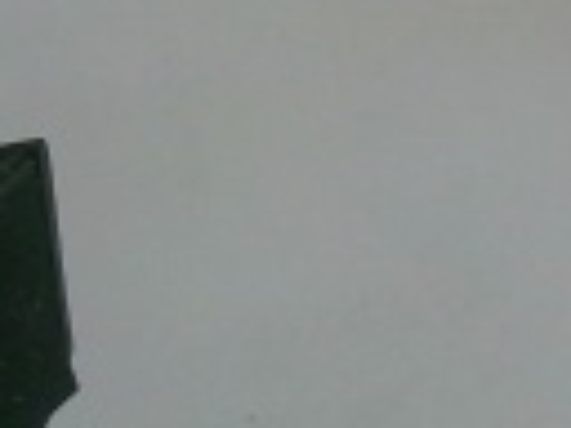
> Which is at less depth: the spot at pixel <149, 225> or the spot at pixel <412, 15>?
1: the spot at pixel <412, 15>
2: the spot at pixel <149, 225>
2: the spot at pixel <149, 225>
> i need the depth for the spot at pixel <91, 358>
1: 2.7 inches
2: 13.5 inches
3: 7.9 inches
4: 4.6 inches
3: 7.9 inches
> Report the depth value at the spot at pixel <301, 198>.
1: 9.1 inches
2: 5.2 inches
1: 9.1 inches
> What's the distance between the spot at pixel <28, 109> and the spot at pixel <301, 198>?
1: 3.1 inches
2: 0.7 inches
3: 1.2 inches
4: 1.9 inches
1: 3.1 inches
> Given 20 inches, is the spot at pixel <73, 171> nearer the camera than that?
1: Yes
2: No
1: Yes
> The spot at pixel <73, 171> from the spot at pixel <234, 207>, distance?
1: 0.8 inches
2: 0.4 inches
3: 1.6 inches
3: 1.6 inches
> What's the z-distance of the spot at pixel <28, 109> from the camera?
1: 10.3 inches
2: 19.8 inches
1: 10.3 inches
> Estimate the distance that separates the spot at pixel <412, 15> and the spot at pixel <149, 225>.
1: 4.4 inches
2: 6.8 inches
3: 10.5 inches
1: 4.4 inches
